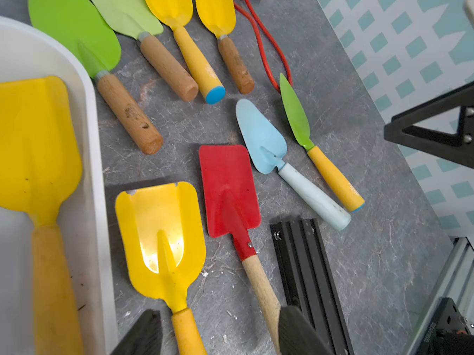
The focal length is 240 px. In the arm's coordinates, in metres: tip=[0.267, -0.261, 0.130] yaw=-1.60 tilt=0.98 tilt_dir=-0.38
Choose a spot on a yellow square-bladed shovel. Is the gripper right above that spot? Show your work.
Yellow square-bladed shovel: at (14, 146)
Going straight down, the gripper lands at: (150, 314)
Offset right in the image ≈ -0.114 m
Offset up in the image ≈ 0.104 m
Image right, in the arm's axes = (cos(yaw), sin(yaw)) = (cos(-1.60), sin(-1.60)) = (-0.029, -1.000)
Image up, in the arm's axes = (-sin(yaw), cos(yaw)) = (1.000, -0.029)
Move = offset right × image right + offset up × image up = -0.114 × (-0.029, -1.000) + 0.104 × (1.000, -0.029) = (0.107, 0.111) m
New position = tip + move = (0.267, -0.261) + (0.107, 0.111) = (0.374, -0.150) m
Distance to move = √(0.107² + 0.111²) = 0.154 m
Lined up (within 0.02 m)? 0.154 ≥ 0.02, so no
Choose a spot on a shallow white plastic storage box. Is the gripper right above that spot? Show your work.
Shallow white plastic storage box: at (93, 138)
Going straight down, the gripper lands at: (150, 314)
Offset right in the image ≈ -0.063 m
Offset up in the image ≈ 0.096 m
Image right, in the arm's axes = (cos(yaw), sin(yaw)) = (cos(-1.60), sin(-1.60)) = (-0.029, -1.000)
Image up, in the arm's axes = (-sin(yaw), cos(yaw)) = (1.000, -0.029)
Move = offset right × image right + offset up × image up = -0.063 × (-0.029, -1.000) + 0.096 × (1.000, -0.029) = (0.098, 0.060) m
New position = tip + move = (0.267, -0.261) + (0.098, 0.060) = (0.365, -0.201) m
Distance to move = √(0.098² + 0.060²) = 0.115 m
Lined up (within 0.02 m)? 0.115 ≥ 0.02, so no
